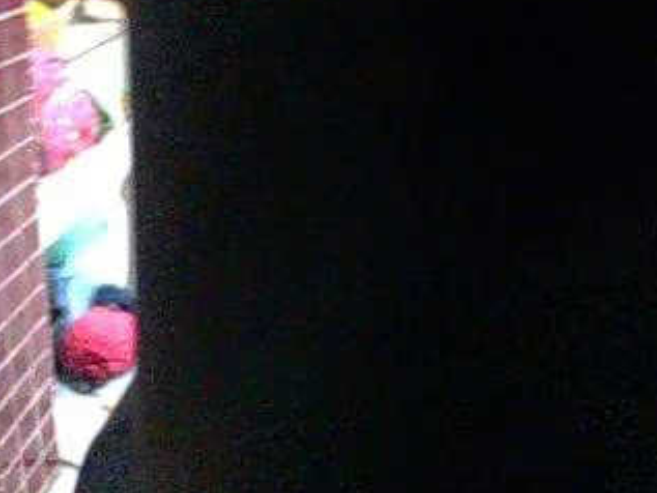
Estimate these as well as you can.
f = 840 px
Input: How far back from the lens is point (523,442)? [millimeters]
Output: 59 millimeters.
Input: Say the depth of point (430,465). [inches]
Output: Point (430,465) sits about 2.3 inches away.
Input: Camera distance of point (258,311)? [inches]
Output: Somewhere near 2.2 inches.
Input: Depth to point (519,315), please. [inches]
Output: Estimated at 2.2 inches.
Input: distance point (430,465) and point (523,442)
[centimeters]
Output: About 0.6 centimeters.
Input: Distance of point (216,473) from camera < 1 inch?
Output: no
